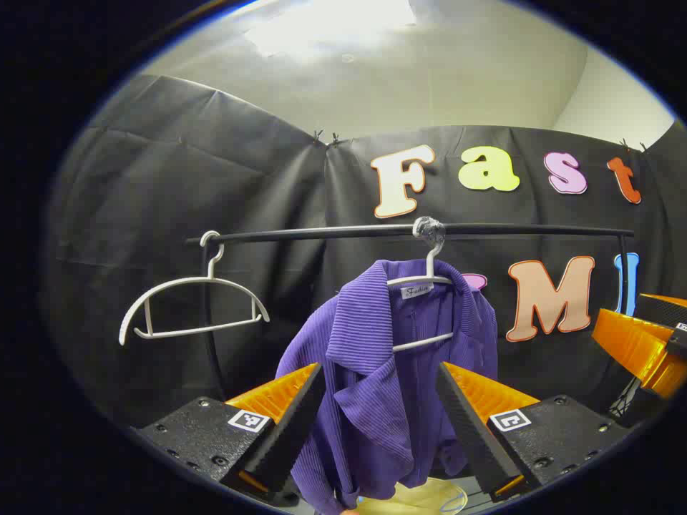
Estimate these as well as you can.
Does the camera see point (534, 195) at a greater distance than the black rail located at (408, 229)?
yes

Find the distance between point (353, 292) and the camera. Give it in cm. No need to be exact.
It's about 19 cm away.

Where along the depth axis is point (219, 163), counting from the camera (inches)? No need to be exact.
23 in.

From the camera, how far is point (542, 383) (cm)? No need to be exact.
I'd estimate 43 cm.

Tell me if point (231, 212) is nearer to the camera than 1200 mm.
yes

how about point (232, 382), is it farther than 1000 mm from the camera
no

